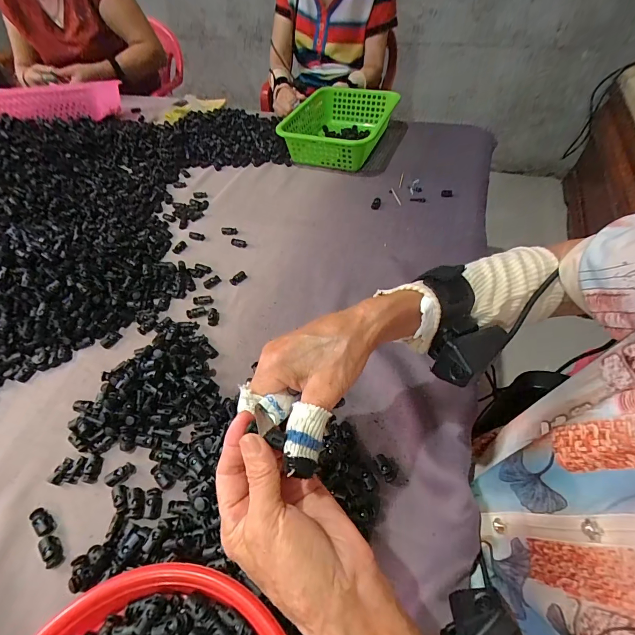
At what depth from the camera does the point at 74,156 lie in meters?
0.780

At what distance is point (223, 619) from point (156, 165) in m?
0.857

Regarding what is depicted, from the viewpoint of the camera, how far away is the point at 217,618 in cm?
27.8

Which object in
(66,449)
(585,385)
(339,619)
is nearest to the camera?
(339,619)

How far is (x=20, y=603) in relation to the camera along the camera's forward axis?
305mm

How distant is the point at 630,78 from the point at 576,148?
0.327 m

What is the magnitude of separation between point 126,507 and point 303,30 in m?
1.312

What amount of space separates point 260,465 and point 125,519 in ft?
0.775

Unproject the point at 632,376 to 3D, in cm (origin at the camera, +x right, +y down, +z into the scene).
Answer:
(22.0, 4.1, 23.7)

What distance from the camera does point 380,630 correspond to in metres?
0.180

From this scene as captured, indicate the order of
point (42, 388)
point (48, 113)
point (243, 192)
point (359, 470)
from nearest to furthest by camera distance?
point (359, 470), point (42, 388), point (243, 192), point (48, 113)

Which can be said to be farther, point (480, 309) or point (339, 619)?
point (480, 309)

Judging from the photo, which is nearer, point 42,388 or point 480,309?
point 480,309

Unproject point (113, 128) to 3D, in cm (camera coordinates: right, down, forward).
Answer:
(-51.7, -47.9, 86.1)

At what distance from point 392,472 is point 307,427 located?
0.624 feet

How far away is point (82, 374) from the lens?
0.454 metres

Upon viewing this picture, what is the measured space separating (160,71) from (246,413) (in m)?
1.513

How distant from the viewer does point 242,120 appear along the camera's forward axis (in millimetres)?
860

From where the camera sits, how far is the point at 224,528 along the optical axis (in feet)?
0.678

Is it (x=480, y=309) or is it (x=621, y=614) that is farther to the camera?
(x=480, y=309)

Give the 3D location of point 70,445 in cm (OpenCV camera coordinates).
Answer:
(-28.3, 14.6, 38.8)

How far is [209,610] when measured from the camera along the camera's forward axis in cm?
28.3

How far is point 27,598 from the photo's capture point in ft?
1.006
